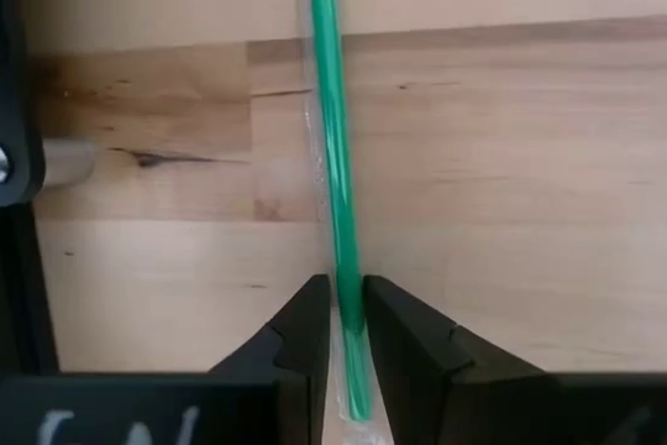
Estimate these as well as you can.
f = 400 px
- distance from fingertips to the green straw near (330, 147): 4.1 centimetres
